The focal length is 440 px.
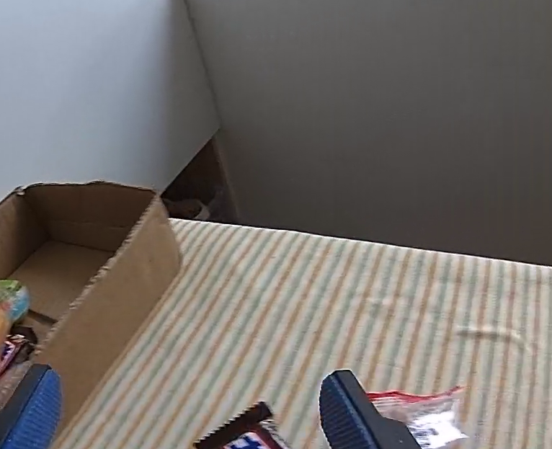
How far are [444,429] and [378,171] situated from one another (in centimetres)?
60.2

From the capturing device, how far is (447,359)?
226 millimetres

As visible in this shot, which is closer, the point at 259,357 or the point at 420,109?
the point at 259,357

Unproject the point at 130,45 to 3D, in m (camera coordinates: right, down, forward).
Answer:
(-0.191, -0.252, 0.559)

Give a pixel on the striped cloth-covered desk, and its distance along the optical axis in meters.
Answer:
(473, 344), 0.229 meters

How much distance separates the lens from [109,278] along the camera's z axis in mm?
235

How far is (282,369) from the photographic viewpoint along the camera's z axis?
0.784 ft

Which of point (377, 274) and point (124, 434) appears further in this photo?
point (377, 274)

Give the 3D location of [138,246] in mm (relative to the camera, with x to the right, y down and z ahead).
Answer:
(-83, 13, 259)

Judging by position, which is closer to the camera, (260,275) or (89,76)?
(260,275)

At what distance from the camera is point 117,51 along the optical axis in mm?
539

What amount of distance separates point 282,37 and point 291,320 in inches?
20.40

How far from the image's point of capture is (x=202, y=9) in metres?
0.661

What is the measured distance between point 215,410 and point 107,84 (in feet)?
1.499

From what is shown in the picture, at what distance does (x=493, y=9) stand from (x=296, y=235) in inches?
18.06

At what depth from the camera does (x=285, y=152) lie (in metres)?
0.785

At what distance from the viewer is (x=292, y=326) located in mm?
262

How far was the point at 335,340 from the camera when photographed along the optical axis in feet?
0.817
